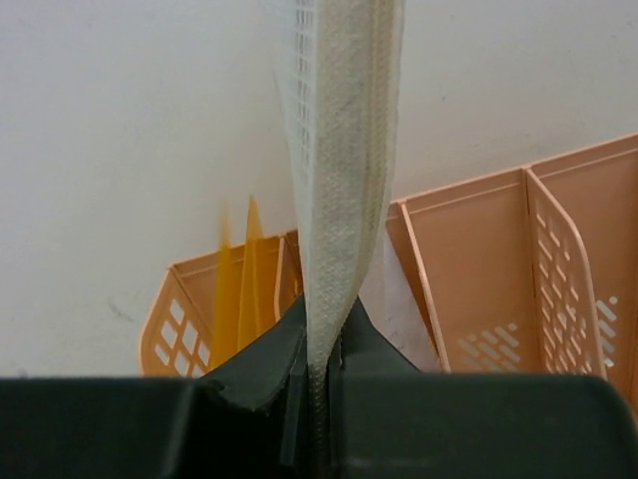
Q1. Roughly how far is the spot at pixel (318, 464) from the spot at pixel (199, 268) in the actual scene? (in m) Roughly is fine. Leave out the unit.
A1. 0.23

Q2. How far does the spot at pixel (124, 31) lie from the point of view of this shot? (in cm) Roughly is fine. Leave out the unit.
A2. 32

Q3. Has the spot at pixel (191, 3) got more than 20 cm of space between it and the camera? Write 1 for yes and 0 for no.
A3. 1

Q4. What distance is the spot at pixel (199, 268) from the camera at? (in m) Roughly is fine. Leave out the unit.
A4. 0.31

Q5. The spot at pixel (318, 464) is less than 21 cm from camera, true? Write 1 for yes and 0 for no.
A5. 1

